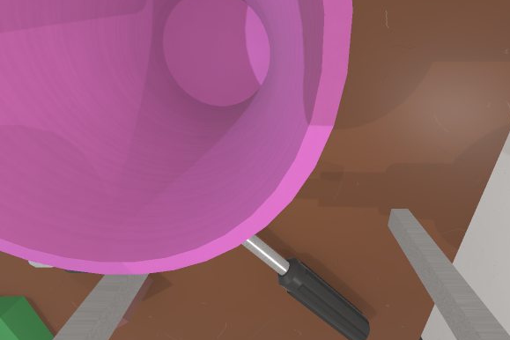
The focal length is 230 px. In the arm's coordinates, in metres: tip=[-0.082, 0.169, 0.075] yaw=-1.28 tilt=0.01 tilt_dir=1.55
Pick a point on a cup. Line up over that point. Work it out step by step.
Cup: at (163, 91)
Where the gripper would land: (283, 182)
Offset right in the picture ≈ -0.047 m
Offset up in the picture ≈ 0.051 m
Picture right, in the arm's axes = (cos(yaw), sin(yaw)) = (cos(-1.28), sin(-1.28)) = (0.287, -0.958)
Picture up, in the arm's axes = (-sin(yaw), cos(yaw)) = (0.958, 0.287)
Move = offset right * picture right + offset up * picture up = -0.047 * (0.287, -0.958) + 0.051 * (0.958, 0.287) = (0.035, 0.060) m
Target = tip + move = (-0.082, 0.169) + (0.035, 0.060) = (-0.047, 0.229) m
Distance to move = sqrt(0.035^2 + 0.060^2) = 0.069 m
Lined up to begin with (within 0.02 m)? 0.069 >= 0.02, so no
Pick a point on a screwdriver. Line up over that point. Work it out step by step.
Screwdriver: at (314, 292)
Where the gripper would land: (283, 182)
Offset right in the picture ≈ 0.019 m
Offset up in the picture ≈ -0.066 m
Picture right, in the arm's axes = (cos(yaw), sin(yaw)) = (cos(-1.28), sin(-1.28)) = (0.287, -0.958)
Picture up, in the arm's axes = (-sin(yaw), cos(yaw)) = (0.958, 0.287)
Move = offset right * picture right + offset up * picture up = 0.019 * (0.287, -0.958) + (-0.066) * (0.958, 0.287) = (-0.058, -0.037) m
Target = tip + move = (-0.082, 0.169) + (-0.058, -0.037) = (-0.140, 0.132) m
Distance to move = sqrt((-0.058)^2 + (-0.037)^2) = 0.069 m
Lined up to begin with (within 0.02 m)? 0.069 >= 0.02, so no
